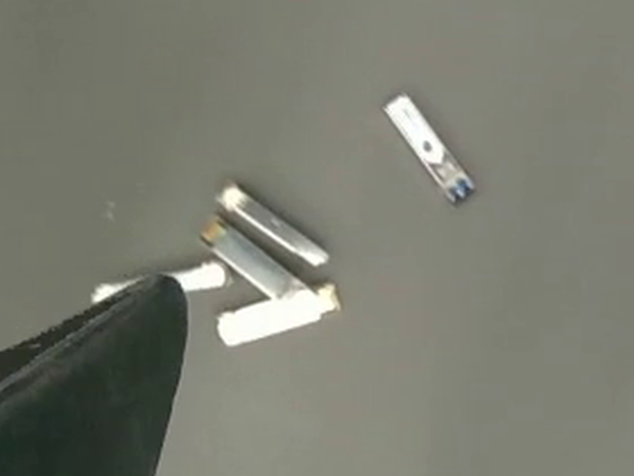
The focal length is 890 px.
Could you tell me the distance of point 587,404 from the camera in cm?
45.1

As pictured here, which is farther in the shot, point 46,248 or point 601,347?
point 601,347

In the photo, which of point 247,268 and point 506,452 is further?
point 506,452

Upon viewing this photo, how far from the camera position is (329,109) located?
428 mm

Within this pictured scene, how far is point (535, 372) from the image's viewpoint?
0.447 m

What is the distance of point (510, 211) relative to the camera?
0.440 metres

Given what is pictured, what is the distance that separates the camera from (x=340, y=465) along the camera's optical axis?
44.0cm

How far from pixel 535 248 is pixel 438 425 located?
0.329 ft

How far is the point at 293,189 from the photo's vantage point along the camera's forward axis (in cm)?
42.9

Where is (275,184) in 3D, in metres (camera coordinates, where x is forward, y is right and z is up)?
(0.428, -0.018, 0.025)

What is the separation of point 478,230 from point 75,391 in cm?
34.4

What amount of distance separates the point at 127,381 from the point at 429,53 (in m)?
0.331

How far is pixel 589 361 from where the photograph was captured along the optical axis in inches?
17.71

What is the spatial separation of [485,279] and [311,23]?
152 mm

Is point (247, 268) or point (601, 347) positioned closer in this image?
point (247, 268)

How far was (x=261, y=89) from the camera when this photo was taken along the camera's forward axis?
1.394 ft

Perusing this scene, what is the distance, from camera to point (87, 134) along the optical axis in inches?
16.48

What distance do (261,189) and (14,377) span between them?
32.4 cm

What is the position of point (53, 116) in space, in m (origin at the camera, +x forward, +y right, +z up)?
(0.417, -0.116, 0.055)

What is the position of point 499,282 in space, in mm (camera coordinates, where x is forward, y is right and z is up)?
(442, 92, -22)

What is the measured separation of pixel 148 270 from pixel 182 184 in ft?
0.138
